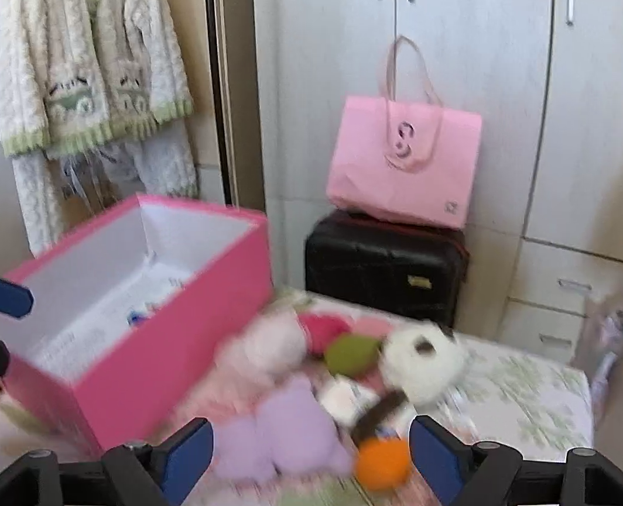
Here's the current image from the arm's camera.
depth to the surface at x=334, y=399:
37 cm
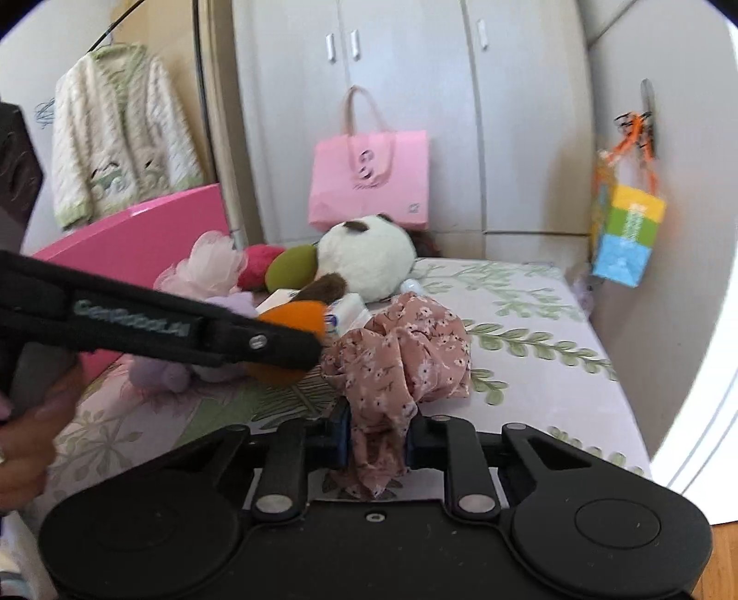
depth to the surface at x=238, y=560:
4 cm
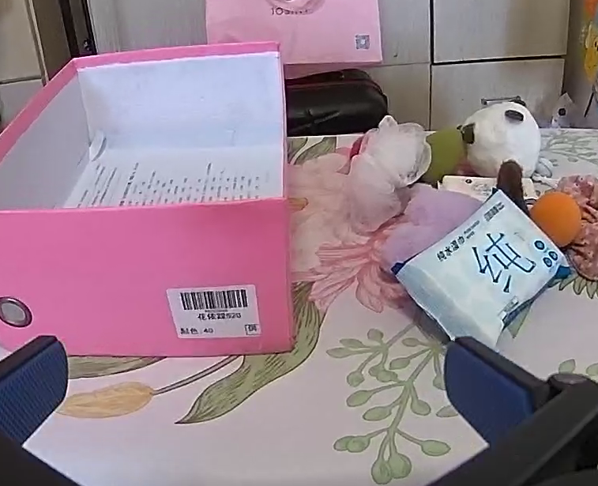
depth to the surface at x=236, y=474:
28 cm
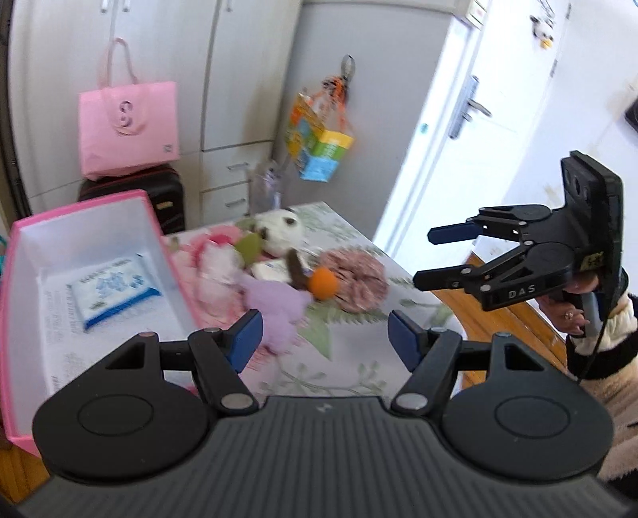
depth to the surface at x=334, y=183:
105 cm
